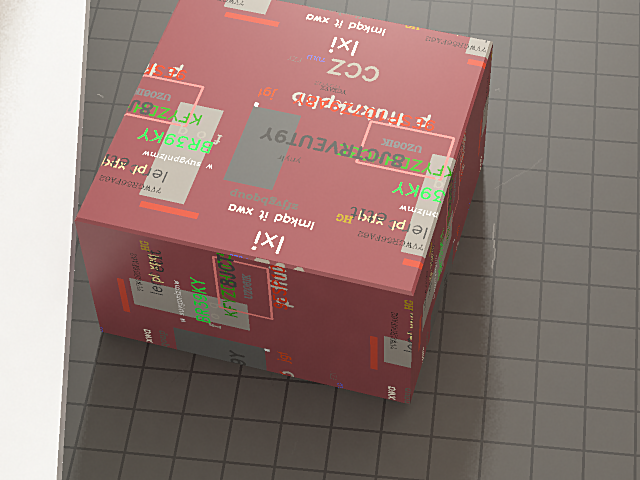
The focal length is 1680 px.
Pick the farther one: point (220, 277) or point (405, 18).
For point (220, 277) versus point (405, 18), the deeper object is point (405, 18).
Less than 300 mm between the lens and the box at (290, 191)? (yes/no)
No
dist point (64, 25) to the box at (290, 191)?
The straight-line distance between point (64, 25) and the box at (290, 191) is 145 mm.
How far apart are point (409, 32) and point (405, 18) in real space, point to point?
The 3D distance between point (409, 32) and point (405, 18) comes to 82 mm.
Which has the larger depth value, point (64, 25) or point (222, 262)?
Checking point (64, 25) against point (222, 262), the farther from the camera turns out to be point (64, 25).
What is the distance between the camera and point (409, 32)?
Measured from the camera, point (409, 32) is 494 mm away.
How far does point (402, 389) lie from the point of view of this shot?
The z-distance from the camera to point (402, 389) is 477 mm.
